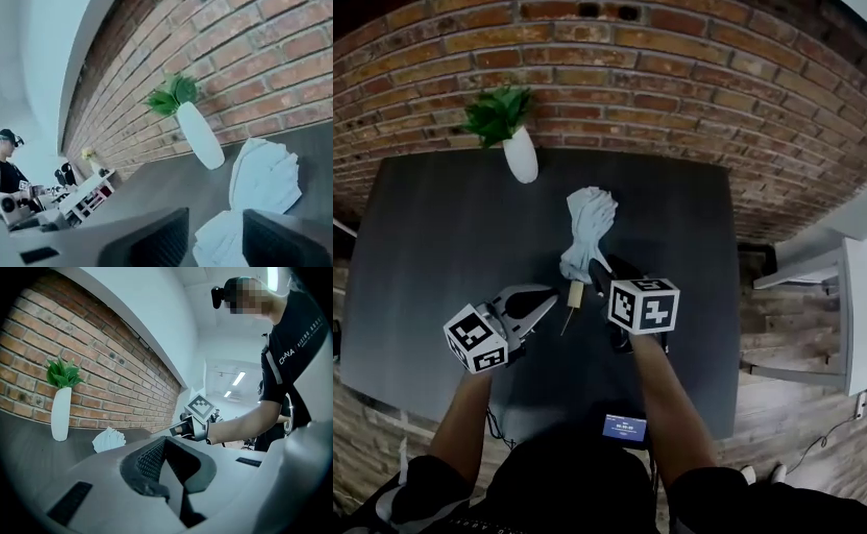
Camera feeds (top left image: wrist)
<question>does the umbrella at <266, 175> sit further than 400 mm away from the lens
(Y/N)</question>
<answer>N</answer>
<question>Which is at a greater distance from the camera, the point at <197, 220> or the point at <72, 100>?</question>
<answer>the point at <72, 100></answer>
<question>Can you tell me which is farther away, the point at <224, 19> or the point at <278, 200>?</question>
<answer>the point at <224, 19></answer>
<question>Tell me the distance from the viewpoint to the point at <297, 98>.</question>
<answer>~292 mm</answer>
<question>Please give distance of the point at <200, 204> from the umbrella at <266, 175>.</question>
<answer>~198 mm</answer>
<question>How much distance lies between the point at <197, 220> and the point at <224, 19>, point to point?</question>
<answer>~493 mm</answer>
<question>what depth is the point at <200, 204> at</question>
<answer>~338 mm</answer>
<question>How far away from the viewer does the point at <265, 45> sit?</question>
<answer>~292 mm</answer>
